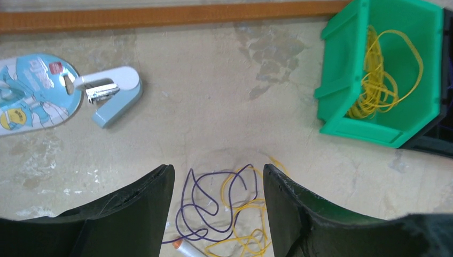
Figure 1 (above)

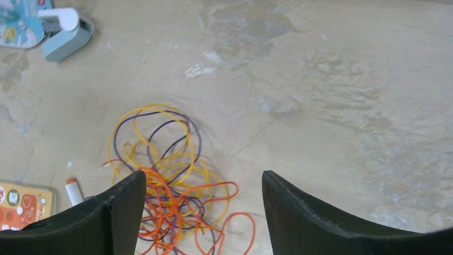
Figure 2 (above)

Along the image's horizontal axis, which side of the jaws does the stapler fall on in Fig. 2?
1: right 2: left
2
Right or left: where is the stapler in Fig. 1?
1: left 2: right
1
